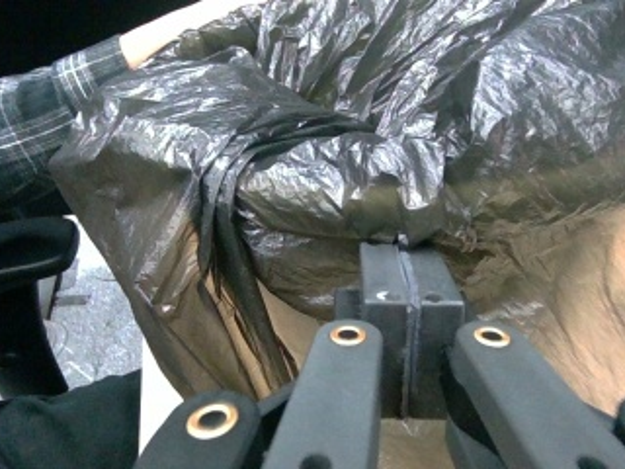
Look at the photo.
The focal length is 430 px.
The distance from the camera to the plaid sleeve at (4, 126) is 353 mm.
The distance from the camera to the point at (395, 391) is 85 mm.
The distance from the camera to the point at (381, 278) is 88 mm.
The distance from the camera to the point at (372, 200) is 103 mm.
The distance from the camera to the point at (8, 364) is 503 mm.
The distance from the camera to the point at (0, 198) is 376 mm.
